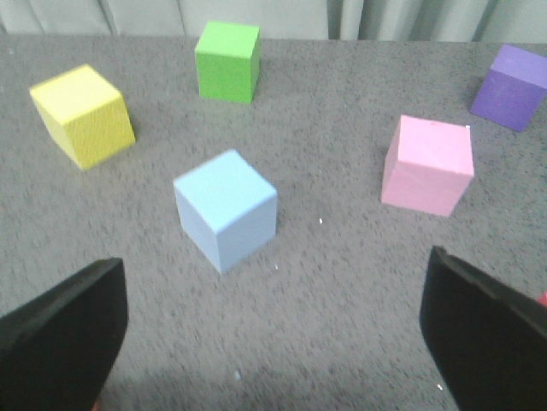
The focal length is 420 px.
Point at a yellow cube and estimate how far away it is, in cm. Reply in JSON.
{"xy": [82, 116], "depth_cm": 37.2}
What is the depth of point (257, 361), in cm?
30.1
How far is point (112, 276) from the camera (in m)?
0.092
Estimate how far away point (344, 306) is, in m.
0.330
